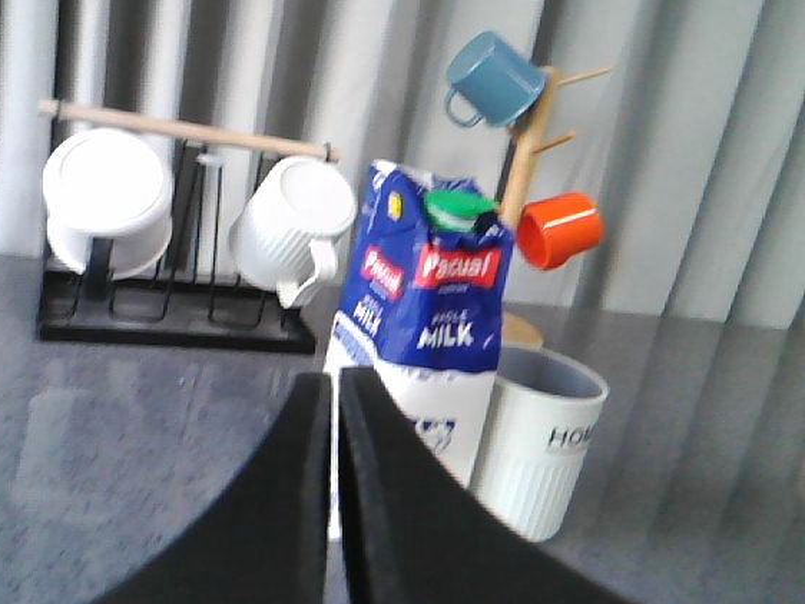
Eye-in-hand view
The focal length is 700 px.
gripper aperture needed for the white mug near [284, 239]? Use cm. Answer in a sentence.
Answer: The white mug near [284, 239] is roughly 8.3 centimetres across.
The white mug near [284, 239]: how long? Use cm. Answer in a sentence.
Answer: The estimate for the length of the white mug near [284, 239] is 11.6 centimetres.
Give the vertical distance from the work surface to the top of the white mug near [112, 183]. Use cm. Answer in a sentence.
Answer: The top of the white mug near [112, 183] is 15.6 centimetres above the work surface.
